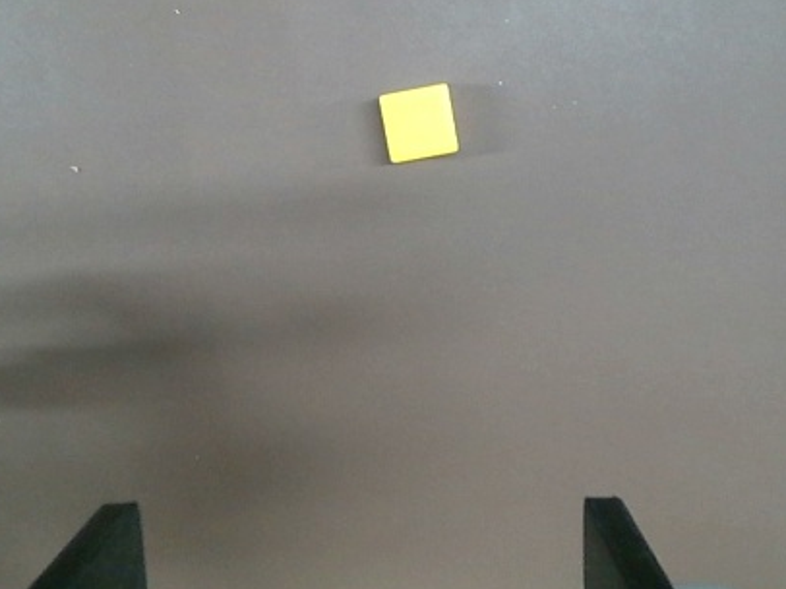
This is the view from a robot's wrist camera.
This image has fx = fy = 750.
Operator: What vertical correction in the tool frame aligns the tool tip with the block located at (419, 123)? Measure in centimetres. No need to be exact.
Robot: Up: 10 cm.
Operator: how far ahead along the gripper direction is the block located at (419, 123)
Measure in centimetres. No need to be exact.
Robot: About 39 cm.
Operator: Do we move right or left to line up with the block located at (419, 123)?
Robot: Right.
